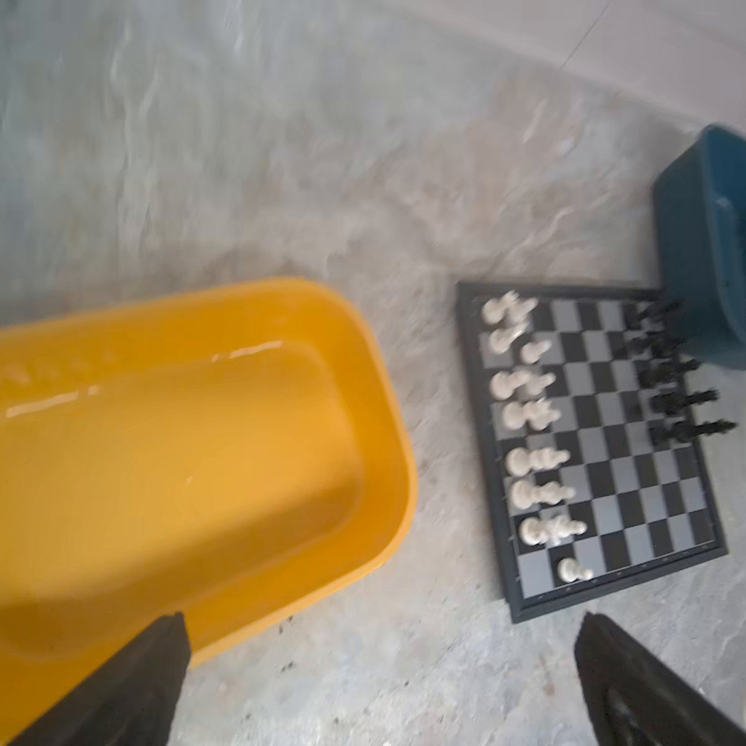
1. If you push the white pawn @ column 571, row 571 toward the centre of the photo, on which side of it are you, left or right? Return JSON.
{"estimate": "right"}
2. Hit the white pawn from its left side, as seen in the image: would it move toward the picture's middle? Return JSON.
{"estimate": "no"}
